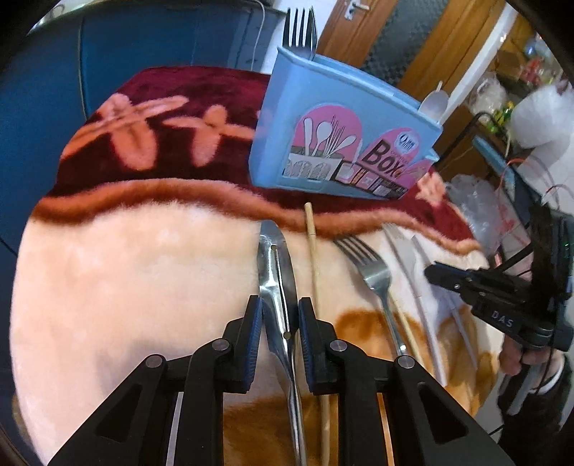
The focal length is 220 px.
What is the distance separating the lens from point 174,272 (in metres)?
0.12

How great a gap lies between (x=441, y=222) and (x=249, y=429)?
0.31 m

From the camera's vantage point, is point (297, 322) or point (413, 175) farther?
point (413, 175)

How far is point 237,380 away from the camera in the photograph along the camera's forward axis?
0.06 m

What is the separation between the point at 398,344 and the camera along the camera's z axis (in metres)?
0.13

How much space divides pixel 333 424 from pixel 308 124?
19.2cm

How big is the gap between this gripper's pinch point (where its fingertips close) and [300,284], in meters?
0.02

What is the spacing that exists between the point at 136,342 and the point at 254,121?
23.7 cm

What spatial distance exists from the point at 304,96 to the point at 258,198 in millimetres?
82

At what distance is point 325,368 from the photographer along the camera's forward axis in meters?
0.07

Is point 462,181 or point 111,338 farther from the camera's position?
point 462,181

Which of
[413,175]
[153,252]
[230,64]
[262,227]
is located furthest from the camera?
[230,64]

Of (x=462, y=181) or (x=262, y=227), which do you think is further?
(x=462, y=181)

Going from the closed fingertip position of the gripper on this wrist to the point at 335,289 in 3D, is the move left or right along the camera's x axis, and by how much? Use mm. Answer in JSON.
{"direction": "right", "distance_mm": 37}

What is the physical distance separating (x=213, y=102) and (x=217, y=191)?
15.7 cm

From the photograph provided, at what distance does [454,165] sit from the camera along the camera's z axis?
0.60m

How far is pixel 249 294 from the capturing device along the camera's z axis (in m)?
0.13

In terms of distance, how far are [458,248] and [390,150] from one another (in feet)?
0.63

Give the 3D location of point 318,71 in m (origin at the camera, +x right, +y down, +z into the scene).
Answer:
(0.021, -0.100, 0.098)

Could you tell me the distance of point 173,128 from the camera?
17.9cm

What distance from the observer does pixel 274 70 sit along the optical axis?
12.5 centimetres

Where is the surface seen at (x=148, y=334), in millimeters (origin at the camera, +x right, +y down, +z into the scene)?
(-72, 48, 97)

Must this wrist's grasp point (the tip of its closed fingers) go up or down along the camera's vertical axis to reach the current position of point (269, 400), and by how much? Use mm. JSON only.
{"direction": "down", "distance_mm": 50}

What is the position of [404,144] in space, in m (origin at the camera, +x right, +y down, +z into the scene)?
(0.104, -0.086, 0.153)

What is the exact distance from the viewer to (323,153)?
0.15m

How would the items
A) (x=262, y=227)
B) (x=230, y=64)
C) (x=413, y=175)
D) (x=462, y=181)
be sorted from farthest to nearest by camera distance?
(x=230, y=64), (x=462, y=181), (x=413, y=175), (x=262, y=227)

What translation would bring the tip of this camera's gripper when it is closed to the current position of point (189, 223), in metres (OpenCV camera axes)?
(-0.060, -0.049, 0.005)
